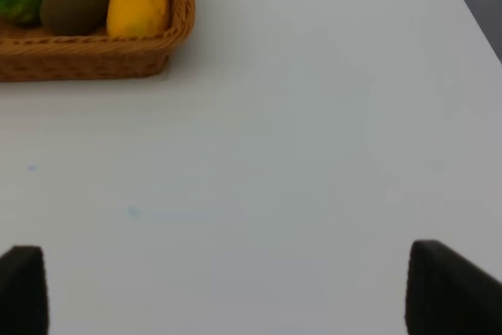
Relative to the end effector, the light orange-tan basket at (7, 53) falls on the left.
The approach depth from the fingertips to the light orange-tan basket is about 36.5cm.
